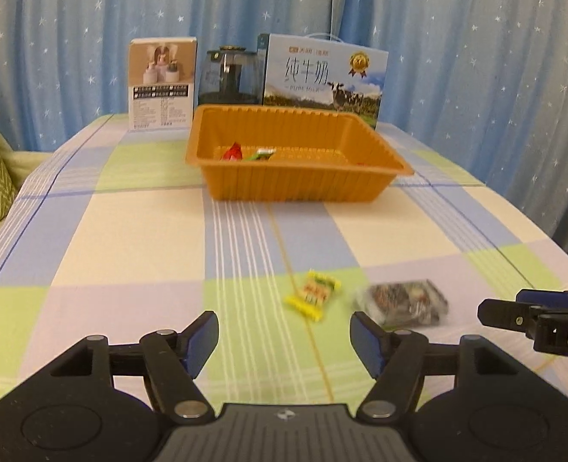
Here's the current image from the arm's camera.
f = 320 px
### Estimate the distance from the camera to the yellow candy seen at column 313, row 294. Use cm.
Approx. 25.5 cm

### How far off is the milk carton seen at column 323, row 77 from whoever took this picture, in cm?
Approx. 62.5 cm

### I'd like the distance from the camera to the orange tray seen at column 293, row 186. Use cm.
Approx. 37.9 cm

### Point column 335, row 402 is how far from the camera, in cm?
Approx. 18.7 cm

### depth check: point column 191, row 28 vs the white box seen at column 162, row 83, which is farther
Point column 191, row 28

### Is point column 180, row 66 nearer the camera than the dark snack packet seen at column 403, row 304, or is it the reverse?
The dark snack packet seen at column 403, row 304

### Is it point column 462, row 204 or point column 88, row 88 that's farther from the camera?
Point column 88, row 88

